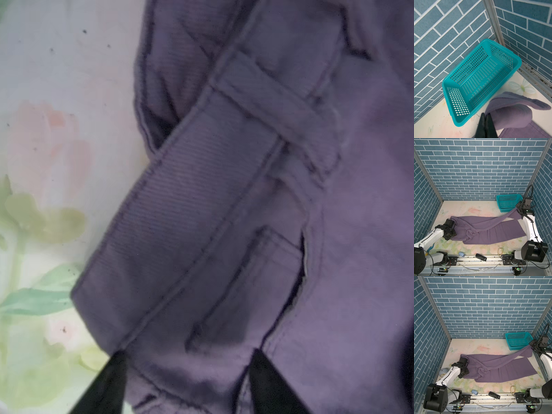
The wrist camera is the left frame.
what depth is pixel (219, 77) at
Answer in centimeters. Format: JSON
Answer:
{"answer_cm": 8.5}
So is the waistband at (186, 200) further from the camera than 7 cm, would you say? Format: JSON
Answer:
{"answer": true}
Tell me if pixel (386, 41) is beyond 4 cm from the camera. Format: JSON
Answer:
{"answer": true}
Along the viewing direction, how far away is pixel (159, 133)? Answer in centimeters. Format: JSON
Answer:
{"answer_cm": 9.9}
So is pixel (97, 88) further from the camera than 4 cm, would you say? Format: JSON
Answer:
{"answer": true}
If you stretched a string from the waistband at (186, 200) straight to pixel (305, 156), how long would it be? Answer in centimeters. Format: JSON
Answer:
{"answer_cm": 4.9}
